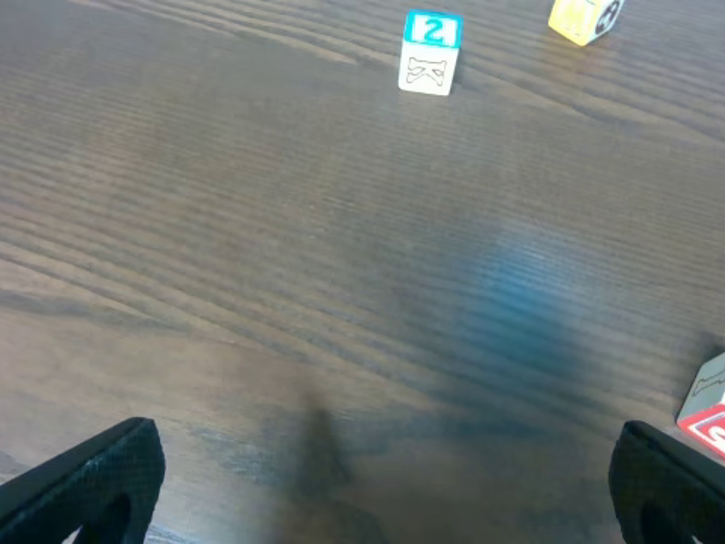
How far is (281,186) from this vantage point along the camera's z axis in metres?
0.239

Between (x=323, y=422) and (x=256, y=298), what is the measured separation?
0.060 metres

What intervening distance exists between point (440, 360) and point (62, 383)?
0.145 m

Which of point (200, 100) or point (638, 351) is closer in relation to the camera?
point (638, 351)

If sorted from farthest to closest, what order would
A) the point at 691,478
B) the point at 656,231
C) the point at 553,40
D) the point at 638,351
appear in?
the point at 553,40
the point at 656,231
the point at 638,351
the point at 691,478

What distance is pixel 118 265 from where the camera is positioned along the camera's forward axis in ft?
0.705

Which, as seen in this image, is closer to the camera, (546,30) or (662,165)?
(662,165)

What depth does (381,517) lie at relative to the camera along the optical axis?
16.7 centimetres

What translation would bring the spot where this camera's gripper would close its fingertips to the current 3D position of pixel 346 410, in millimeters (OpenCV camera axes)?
(-9, 18, 90)

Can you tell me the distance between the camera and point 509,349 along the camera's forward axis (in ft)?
0.653

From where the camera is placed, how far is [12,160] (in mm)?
243

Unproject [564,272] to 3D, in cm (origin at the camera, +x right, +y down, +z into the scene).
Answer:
(9.2, 0.0, 21.8)

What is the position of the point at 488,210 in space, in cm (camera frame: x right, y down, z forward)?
(6.1, -3.0, 23.5)

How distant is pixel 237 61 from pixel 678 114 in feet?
0.844

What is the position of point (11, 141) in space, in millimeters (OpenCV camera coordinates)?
(-174, -65, 249)

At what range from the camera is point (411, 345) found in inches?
7.84

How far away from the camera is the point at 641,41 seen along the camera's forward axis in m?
0.309

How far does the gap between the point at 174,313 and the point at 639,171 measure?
238mm

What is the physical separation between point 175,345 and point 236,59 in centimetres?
17.6

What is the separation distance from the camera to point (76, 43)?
0.289 meters

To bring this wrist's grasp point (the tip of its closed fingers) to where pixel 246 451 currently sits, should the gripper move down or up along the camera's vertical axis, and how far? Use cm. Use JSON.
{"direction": "down", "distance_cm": 3.0}

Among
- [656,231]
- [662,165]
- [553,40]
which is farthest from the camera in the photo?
[553,40]

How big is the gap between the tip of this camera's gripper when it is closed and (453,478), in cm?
9.3

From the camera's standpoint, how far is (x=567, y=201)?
0.239 metres

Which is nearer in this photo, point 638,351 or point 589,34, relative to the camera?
point 638,351

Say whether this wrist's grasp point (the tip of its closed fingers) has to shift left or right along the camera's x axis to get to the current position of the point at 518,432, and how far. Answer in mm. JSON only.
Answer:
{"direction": "right", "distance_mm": 56}

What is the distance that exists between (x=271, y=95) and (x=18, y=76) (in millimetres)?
137
